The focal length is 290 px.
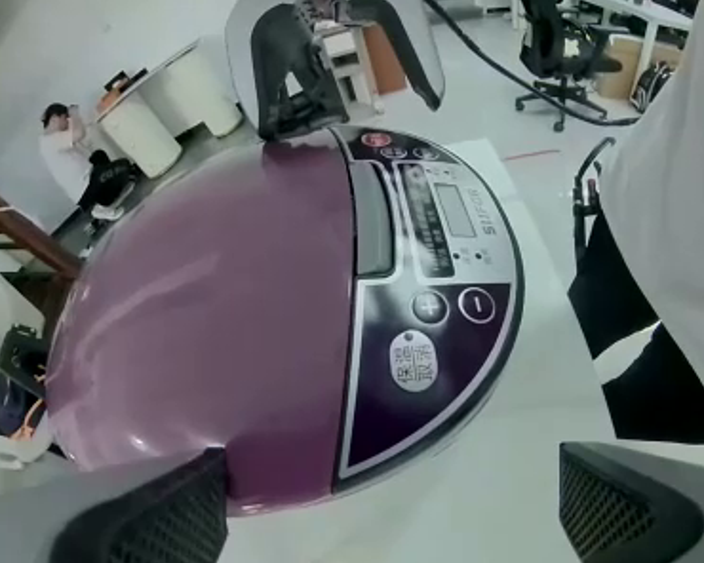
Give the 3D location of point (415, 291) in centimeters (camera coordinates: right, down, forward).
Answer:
(2.5, 0.4, 11.0)

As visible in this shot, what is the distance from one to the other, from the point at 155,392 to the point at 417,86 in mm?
235

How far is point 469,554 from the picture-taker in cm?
18.5

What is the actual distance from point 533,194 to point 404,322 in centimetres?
159.0

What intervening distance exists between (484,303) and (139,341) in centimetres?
15.6

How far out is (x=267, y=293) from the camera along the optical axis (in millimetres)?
123

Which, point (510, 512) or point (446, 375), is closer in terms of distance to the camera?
point (446, 375)

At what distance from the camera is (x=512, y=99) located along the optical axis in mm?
1812

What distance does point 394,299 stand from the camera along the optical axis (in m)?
0.108

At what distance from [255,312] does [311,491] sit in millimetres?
75

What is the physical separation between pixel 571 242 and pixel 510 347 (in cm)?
139.3

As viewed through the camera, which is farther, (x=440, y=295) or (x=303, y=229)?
(x=303, y=229)

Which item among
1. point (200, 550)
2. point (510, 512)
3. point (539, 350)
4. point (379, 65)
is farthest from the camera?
point (379, 65)

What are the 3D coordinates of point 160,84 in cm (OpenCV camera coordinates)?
(-167.0, -170.2, 203.5)

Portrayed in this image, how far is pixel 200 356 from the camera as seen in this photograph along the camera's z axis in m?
0.114

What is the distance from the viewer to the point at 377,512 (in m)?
0.234

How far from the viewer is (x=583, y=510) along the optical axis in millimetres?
55

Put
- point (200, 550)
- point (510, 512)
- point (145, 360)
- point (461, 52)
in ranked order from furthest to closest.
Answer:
1. point (461, 52)
2. point (510, 512)
3. point (145, 360)
4. point (200, 550)

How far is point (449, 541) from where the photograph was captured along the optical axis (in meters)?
0.198

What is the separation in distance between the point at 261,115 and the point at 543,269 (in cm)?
34.2

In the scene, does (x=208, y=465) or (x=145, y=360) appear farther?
(x=145, y=360)

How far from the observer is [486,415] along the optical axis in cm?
25.1

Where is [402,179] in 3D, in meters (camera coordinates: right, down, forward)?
(0.026, -0.055, 0.148)
